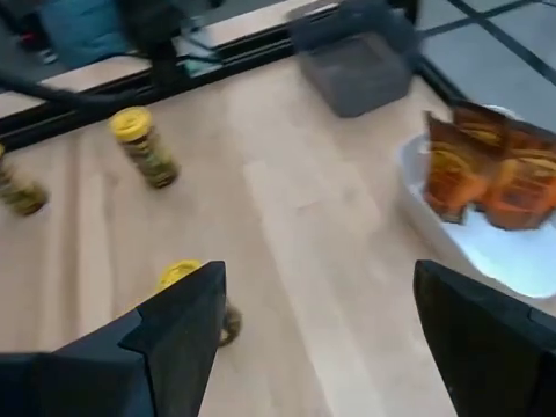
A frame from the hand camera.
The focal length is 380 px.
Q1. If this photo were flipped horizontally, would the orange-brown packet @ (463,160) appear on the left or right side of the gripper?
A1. Left

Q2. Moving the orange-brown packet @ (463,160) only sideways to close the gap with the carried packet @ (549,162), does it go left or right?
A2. Right

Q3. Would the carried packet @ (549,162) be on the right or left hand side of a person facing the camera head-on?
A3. Left

